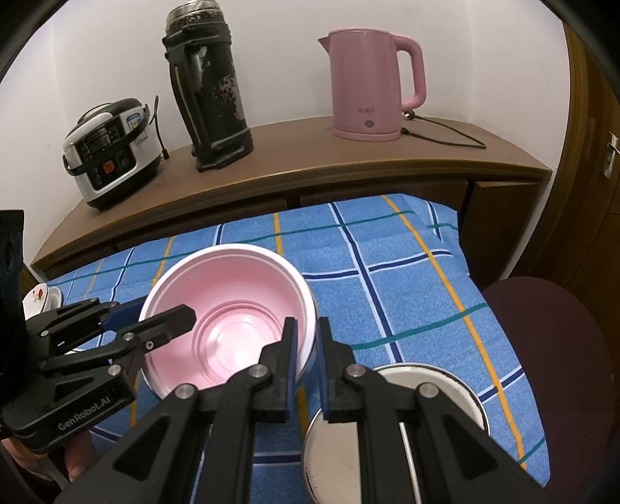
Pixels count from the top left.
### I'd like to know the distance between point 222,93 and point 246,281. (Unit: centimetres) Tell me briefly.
Estimated: 33 cm.

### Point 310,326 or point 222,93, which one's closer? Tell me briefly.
The closer one is point 310,326.

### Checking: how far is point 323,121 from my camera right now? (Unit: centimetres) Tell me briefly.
Estimated at 54 cm.

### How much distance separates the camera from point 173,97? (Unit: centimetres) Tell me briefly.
Point 173,97 sits about 47 cm away.

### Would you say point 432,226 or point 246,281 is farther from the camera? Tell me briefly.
Point 432,226 is more distant.

